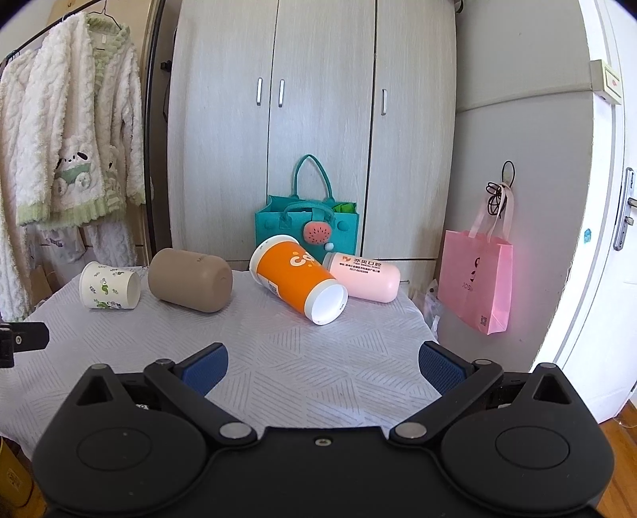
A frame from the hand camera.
<question>What's the camera depth reading for the spot at pixel (110, 259), in centimeters?</question>
<answer>The camera's distance to the spot at pixel (110, 259) comes out to 91.3 cm.</answer>
<question>What's the camera depth reading for the spot at pixel (315, 125), in centimeters?</question>
<answer>The camera's distance to the spot at pixel (315, 125) comes out to 90.9 cm.</answer>
<question>What's the camera depth reading for the spot at pixel (226, 163), in centimeters?</question>
<answer>The camera's distance to the spot at pixel (226, 163) comes out to 91.0 cm.</answer>
<question>What's the camera depth reading for the spot at pixel (250, 161), in centimeters?</question>
<answer>The camera's distance to the spot at pixel (250, 161) comes out to 92.3 cm.</answer>
<question>What's the camera depth reading for the spot at pixel (371, 421), in centimeters?</question>
<answer>The camera's distance to the spot at pixel (371, 421) comes out to 23.9 cm.</answer>
<question>What's the camera depth reading for the spot at pixel (336, 444), in centimeters?</question>
<answer>The camera's distance to the spot at pixel (336, 444) comes out to 5.4 cm.</answer>
